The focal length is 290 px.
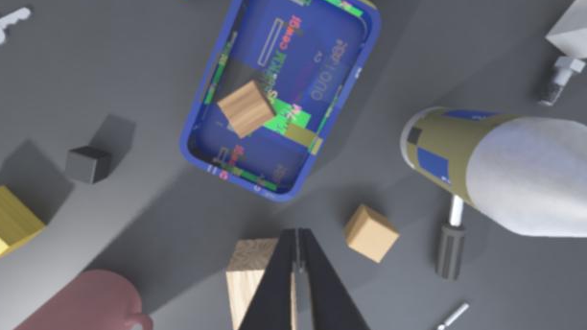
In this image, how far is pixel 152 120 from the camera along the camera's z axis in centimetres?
27.4

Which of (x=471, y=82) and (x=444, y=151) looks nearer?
(x=444, y=151)

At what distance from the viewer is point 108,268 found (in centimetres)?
31.3

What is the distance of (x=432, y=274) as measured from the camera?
31.2cm

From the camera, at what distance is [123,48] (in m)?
0.258

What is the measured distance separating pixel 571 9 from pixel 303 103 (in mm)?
240

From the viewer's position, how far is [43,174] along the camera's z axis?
288 mm

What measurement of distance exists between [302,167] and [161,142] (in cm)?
13.8

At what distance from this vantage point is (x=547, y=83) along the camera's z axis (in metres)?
0.262

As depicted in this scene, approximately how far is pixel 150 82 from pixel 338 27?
176 mm

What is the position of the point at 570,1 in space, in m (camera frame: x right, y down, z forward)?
(0.237, -0.140, 0.246)

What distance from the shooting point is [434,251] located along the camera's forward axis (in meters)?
0.305

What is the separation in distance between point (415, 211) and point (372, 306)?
11.9cm

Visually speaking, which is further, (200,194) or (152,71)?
(200,194)

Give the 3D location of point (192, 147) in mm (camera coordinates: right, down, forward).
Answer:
(-92, -16, 264)

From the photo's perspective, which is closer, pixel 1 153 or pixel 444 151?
pixel 444 151

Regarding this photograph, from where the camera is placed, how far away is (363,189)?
0.289 metres

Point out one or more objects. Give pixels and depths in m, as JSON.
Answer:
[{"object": "block", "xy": [370, 233], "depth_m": 0.263}, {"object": "bolt", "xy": [560, 78], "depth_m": 0.248}, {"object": "bottle", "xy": [512, 168], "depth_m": 0.141}, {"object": "screwdriver", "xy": [451, 244], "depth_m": 0.280}, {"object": "tray", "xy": [292, 76], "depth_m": 0.260}, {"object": "cube", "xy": [247, 108], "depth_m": 0.234}]
